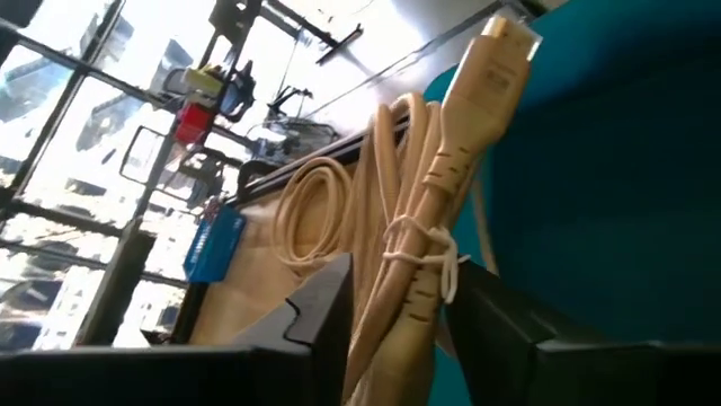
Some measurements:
Assess if the spot at x=67, y=153 is at a larger distance from the camera than the spot at x=516, y=258. Yes or no? Yes.
The spot at x=558, y=301 or the spot at x=398, y=358, which one's closer? Reply in plain English. The spot at x=398, y=358 is nearer.
the depth at the spot at x=61, y=166? Round it. Reply in plain English. About 306 centimeters from the camera.
distance camera the spot at x=114, y=97
Round it. Reply in plain English. The camera is 333 centimeters from the spot at x=114, y=97.
Depth reading at the spot at x=550, y=125? Round it. Reply in plain English. 22 centimeters.
Calculate the distance from the spot at x=550, y=125 to the spot at x=61, y=166. Round it. Reply in plain English. That's roughly 393 centimeters.
What's the distance between the spot at x=67, y=153 and the spot at x=114, y=97? Round it. Reply in plain English. I get 65 centimeters.
